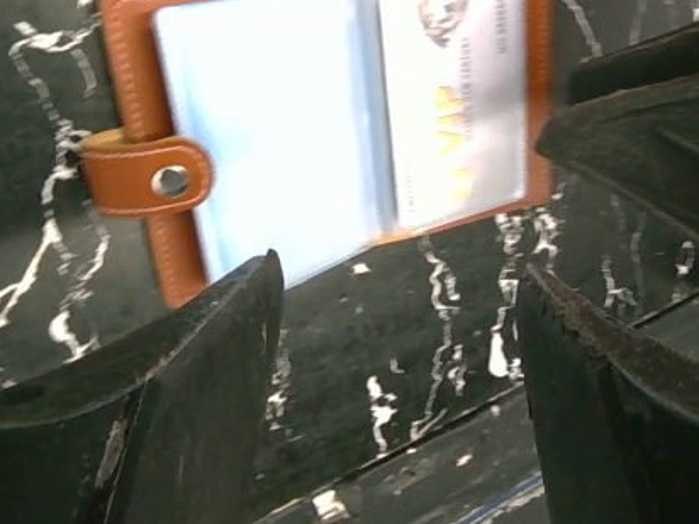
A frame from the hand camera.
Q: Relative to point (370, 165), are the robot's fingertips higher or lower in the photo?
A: lower
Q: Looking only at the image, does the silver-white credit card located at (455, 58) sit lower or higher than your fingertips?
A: higher
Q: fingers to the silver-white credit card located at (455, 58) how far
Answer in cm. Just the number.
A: 11.6
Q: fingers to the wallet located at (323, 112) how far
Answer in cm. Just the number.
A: 8.9
